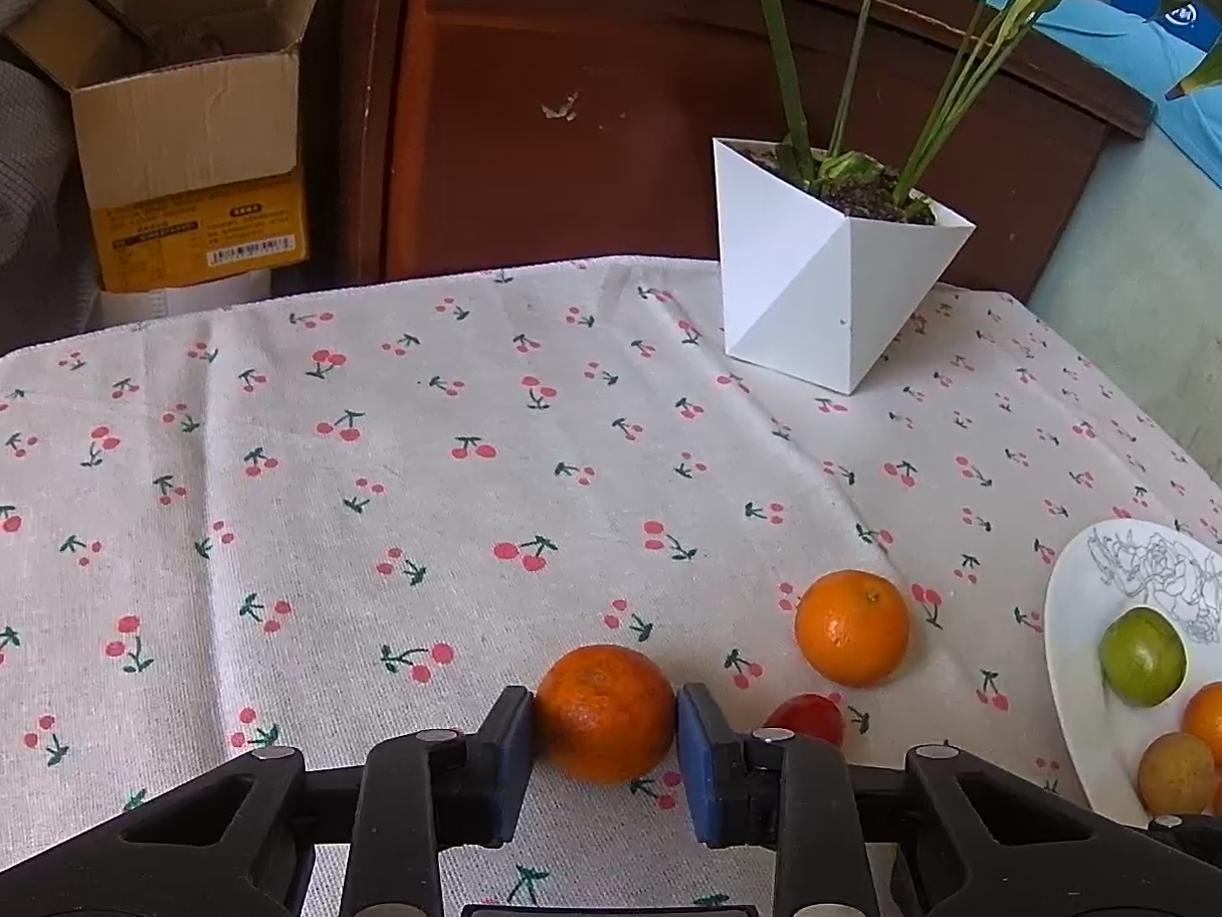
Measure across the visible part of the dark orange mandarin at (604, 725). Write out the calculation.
Physical size ~ 3.0 cm
Endpoints: (604, 645), (604, 785)
Apparent size = 785 - 645 = 140 px
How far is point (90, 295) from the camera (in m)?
0.351
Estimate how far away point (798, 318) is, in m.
0.288
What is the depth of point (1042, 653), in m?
0.227
